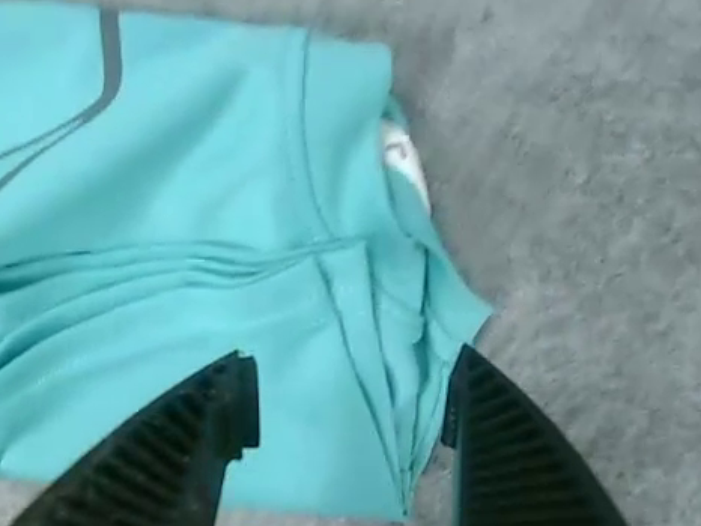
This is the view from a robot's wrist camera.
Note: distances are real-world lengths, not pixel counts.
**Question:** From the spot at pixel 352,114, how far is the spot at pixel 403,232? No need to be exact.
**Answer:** 34 mm

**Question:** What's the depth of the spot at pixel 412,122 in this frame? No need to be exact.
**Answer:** 183 mm

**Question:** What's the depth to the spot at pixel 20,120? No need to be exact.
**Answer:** 166 mm

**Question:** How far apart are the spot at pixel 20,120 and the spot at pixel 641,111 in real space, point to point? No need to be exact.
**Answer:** 161 mm

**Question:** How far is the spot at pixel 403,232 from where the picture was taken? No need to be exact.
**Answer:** 186 mm

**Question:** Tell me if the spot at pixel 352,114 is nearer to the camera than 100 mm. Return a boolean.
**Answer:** false

